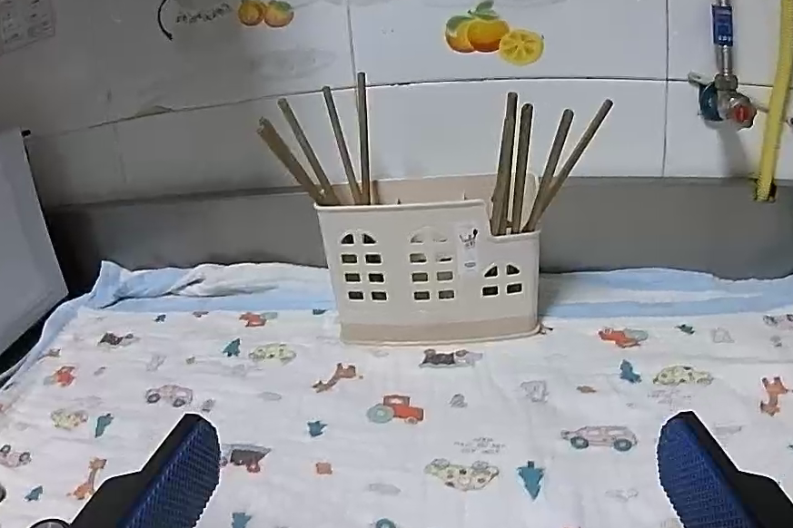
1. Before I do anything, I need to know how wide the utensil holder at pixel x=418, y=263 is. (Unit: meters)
0.188 meters
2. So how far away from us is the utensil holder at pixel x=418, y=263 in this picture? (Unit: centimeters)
48.7 centimeters
